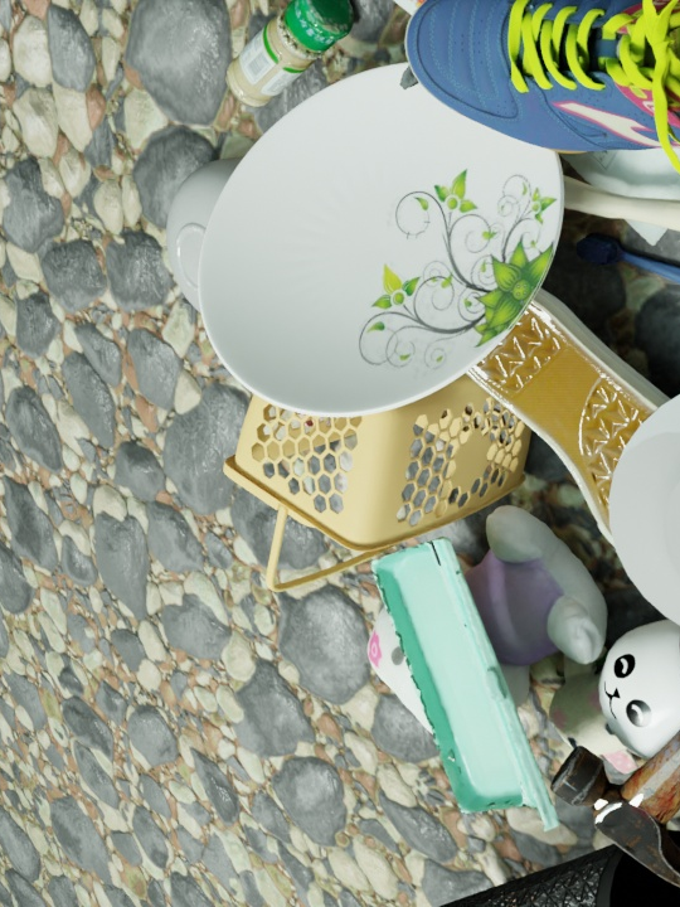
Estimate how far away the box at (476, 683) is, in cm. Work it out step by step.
Endpoints: (435, 540), (546, 829)
Physical size ≈ 20.1 cm
Apparent size = sqrt((546 - 435)^2 + (829 - 540)^2) = 310 px
Focal length ≈ 1160 px
Distance = focal length * physical size / apparent size = 1160 * 20.1 / 310 = 75.2 cm
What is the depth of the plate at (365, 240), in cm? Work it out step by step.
Endpoints: (229, 371), (553, 150)
Physical size ≈ 22.9 cm
Apparent size = sqrt((553 - 229)^2 + (371 - 150)^2) = 392 px
Distance = focal length * physical size / apparent size = 1160 * 22.9 / 392 = 67.8 cm
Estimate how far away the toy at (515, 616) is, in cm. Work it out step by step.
Endpoints: (406, 709), (576, 557)
Physical size ≈ 16.2 cm
Apparent size = sqrt((576 - 406)^2 + (709 - 557)^2) = 228 px
Distance = focal length * physical size / apparent size = 1160 * 16.2 / 228 = 82.4 cm
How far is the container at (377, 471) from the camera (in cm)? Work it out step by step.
Endpoints: (257, 499), (505, 407)
Physical size ≈ 17.3 cm
Apparent size = sqrt((505 - 257)^2 + (499 - 407)^2) = 265 px
Distance = focal length * physical size / apparent size = 1160 * 17.3 / 265 = 75.7 cm
